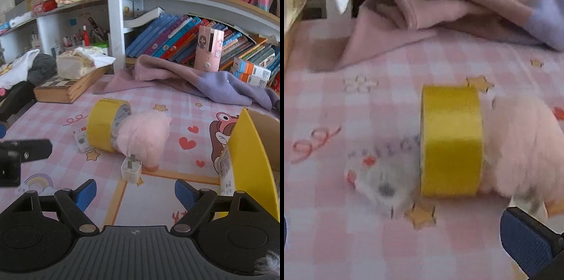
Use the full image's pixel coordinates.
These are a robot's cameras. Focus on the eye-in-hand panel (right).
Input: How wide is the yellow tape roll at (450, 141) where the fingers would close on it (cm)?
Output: 4.4 cm.
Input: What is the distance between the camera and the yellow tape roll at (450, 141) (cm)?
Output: 25.7 cm.
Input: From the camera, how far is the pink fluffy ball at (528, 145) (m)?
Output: 0.255 m.
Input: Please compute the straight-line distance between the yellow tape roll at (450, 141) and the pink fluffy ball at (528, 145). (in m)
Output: 0.059 m.
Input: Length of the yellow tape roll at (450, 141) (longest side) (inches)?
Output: 3.3 in.
